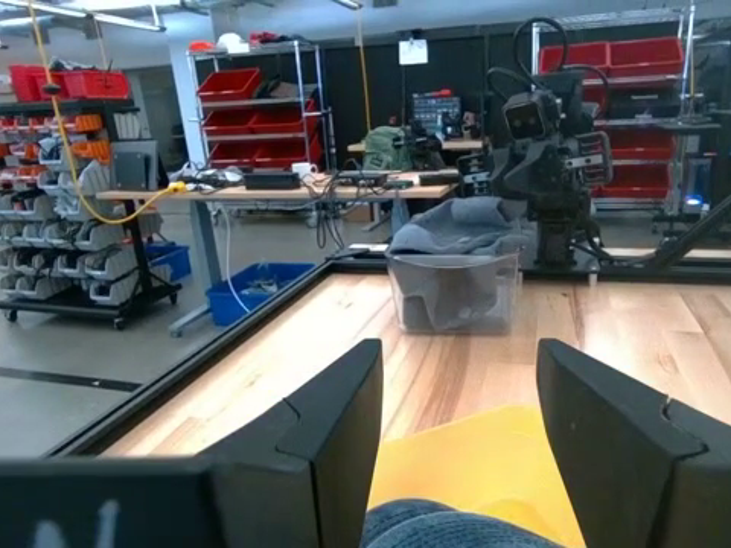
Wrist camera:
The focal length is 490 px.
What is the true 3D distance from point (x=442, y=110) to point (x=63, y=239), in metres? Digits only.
3.253

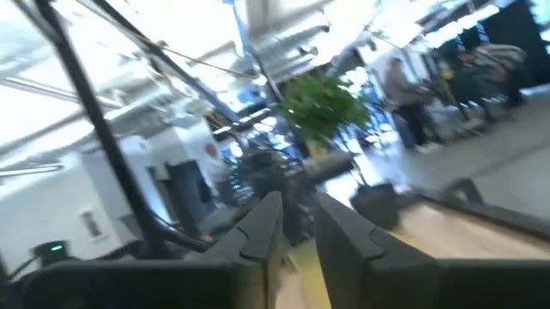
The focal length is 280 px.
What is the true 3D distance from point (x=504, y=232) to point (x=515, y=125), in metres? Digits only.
4.368

